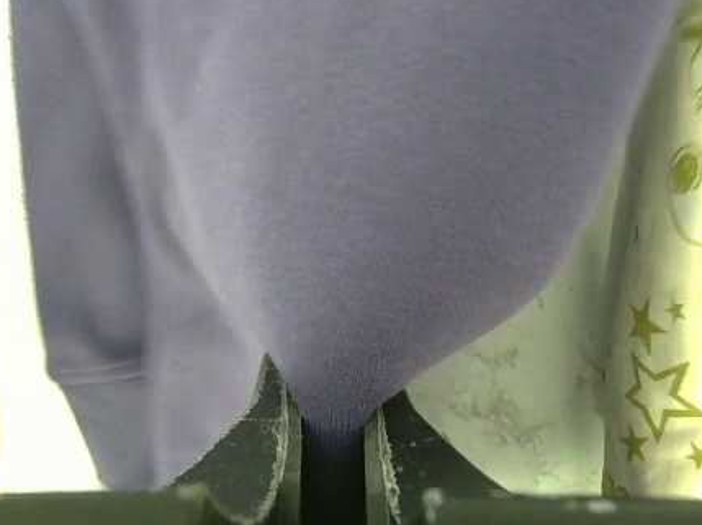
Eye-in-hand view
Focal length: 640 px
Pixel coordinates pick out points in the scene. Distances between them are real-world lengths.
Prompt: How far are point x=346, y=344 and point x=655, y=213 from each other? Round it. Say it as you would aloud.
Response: Twelve centimetres.

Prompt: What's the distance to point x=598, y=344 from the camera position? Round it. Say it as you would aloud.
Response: Twenty-four centimetres.

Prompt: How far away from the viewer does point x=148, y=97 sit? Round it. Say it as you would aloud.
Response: Twenty-four centimetres.

